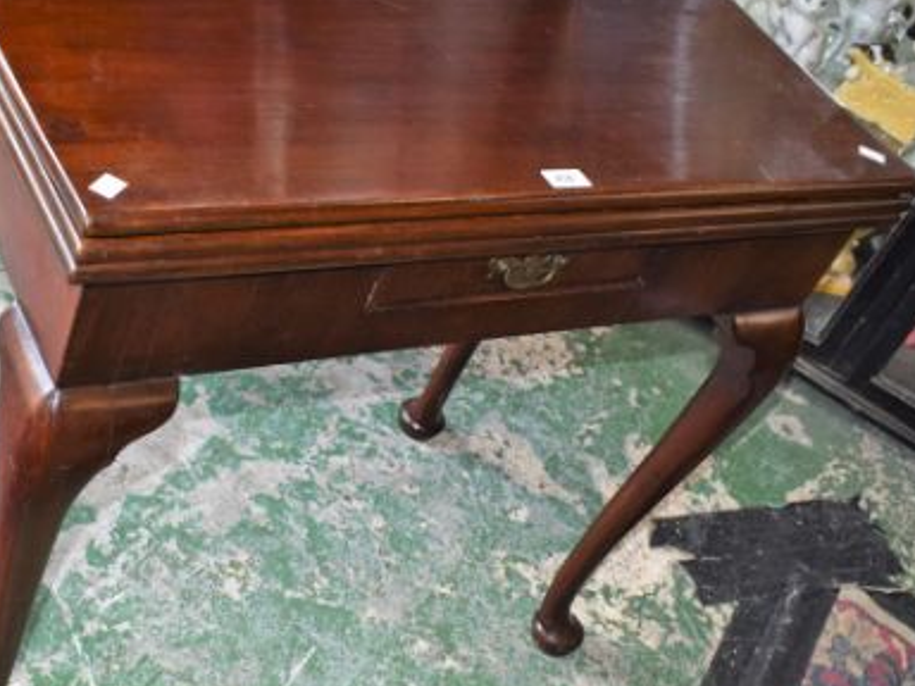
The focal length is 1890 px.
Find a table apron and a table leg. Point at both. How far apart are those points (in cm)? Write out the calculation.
Table apron: at (425, 303), depth ≈ 182.1 cm
Table leg: at (32, 522), depth ≈ 176.8 cm
Gap across the image ≈ 42.3 cm
Depth gap = 182.1 - 176.8 = 5.3 cm
Straight-line distance = √(gap across the image² + depth gap²) = √(42.3² + 5.3²) = 42.6 cm
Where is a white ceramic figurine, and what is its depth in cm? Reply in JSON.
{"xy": [808, 25], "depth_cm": 313.1}
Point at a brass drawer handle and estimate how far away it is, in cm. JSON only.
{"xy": [527, 270], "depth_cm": 185.6}
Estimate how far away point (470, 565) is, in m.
2.63
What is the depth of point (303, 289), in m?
1.73
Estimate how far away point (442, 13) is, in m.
2.03
